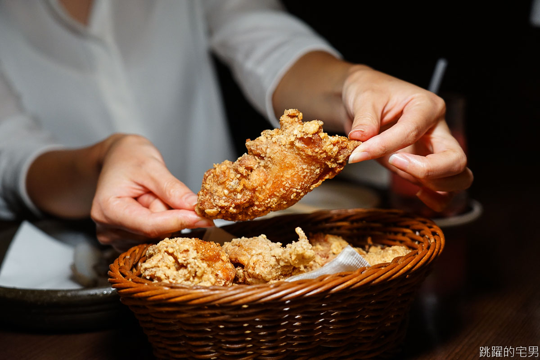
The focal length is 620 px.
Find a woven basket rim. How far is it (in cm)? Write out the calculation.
Position in the image: (281, 287)
Edges: (119, 292), (443, 246)
Size in pixels = sqrt((443 - 119)**2 + (292 - 246)**2) = 327 px
Real size ~ 18.9 cm
Distance from the camera = focal length * real size / size in pixels = 620 * 18.9 / 327 = 35.8 cm
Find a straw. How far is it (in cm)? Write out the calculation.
Position in the image: (438, 75)
Edges: (432, 92), (443, 57)
Size in pixels = sqrt((443 - 432)**2 + (92 - 57)**2) = 37 px
Real size ~ 3.7 cm
Distance from the camera = focal length * real size / size in pixels = 620 * 3.7 / 37 = 62.0 cm
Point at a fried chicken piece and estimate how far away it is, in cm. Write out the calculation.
Position in the image: (272, 171)
Edges: (195, 210), (344, 137)
Size in pixels = sqrt((344 - 195)**2 + (210 - 137)**2) = 166 px
Real size ~ 11.1 cm
Distance from the camera = focal length * real size / size in pixels = 620 * 11.1 / 166 = 41.5 cm
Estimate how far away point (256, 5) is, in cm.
77.3
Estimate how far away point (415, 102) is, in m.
0.439
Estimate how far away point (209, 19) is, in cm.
83.1
